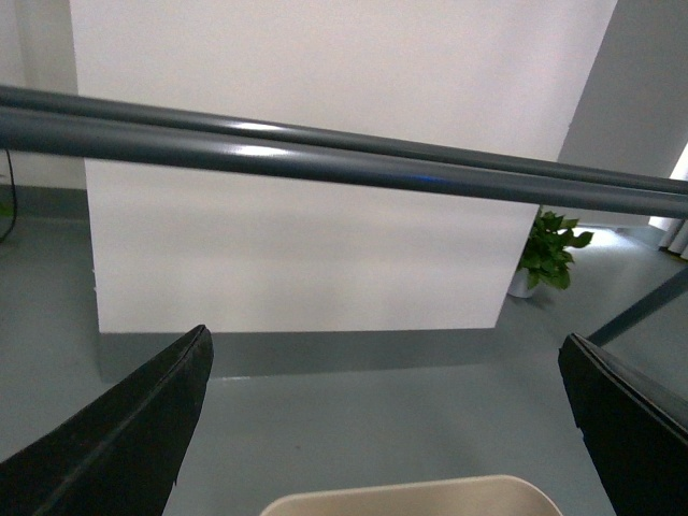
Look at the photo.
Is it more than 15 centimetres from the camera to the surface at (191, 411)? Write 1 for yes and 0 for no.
0
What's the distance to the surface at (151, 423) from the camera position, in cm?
Looks like 7.4 centimetres.
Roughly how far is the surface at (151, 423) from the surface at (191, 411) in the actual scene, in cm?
1.7 centimetres or so.
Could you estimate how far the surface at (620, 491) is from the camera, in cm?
Maybe 8.0 centimetres.
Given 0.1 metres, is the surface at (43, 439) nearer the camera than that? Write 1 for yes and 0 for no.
1
